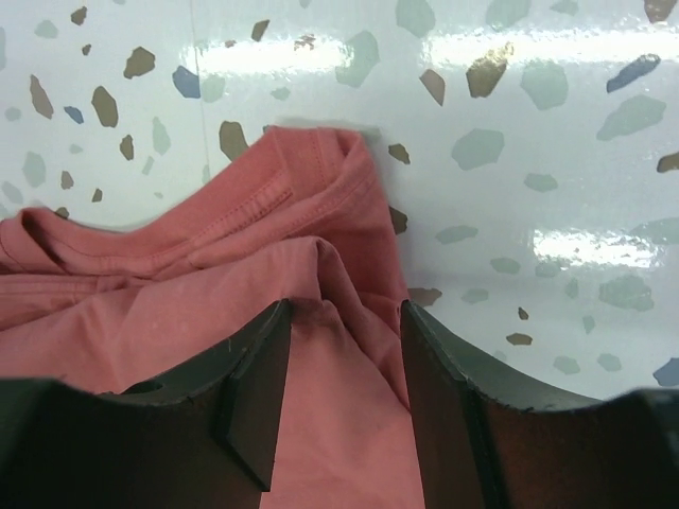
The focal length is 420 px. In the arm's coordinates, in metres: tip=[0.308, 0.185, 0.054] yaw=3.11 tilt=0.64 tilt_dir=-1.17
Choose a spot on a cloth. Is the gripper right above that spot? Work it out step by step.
Cloth: at (104, 310)
Spot straight below the gripper: (357, 294)
Offset right in the image ~ -0.129 m
Offset up in the image ~ -0.022 m
Image right, in the arm's axes = (cos(yaw), sin(yaw)) = (cos(3.11), sin(3.11)) = (-1.000, 0.032)
Image up, in the arm's axes = (-sin(yaw), cos(yaw)) = (-0.032, -1.000)
Move = offset right * image right + offset up * image up = -0.129 * (-1.000, 0.032) + (-0.022) * (-0.032, -1.000) = (0.130, 0.018) m
Goal = tip + move = (0.308, 0.185) + (0.130, 0.018) = (0.438, 0.203) m
Distance to move = sqrt(0.130**2 + 0.018**2) = 0.131 m
Lined up (within 0.02 m)? 0.131 >= 0.02, so no
